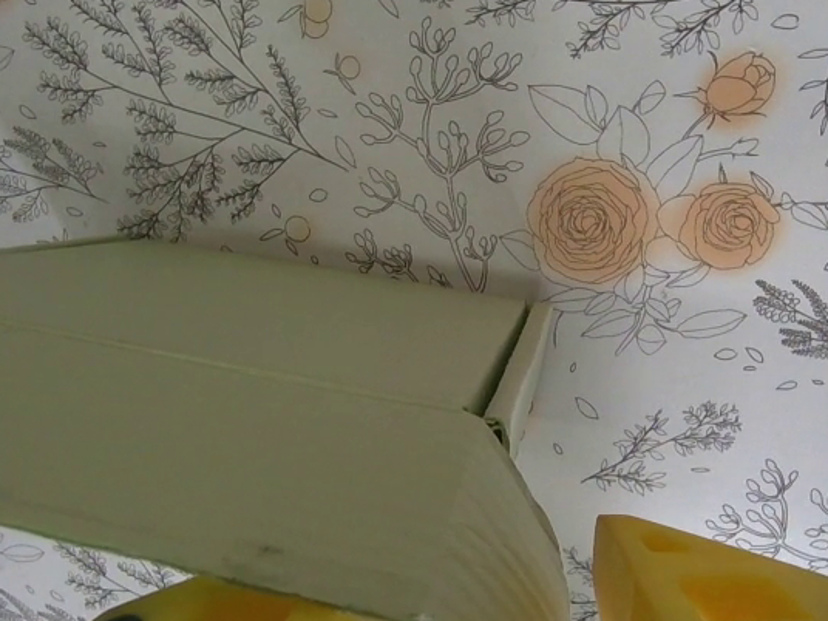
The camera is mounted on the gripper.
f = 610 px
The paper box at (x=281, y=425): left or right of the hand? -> Left
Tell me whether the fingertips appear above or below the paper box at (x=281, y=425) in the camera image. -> Below
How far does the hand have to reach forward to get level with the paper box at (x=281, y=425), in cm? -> 1.2 centimeters
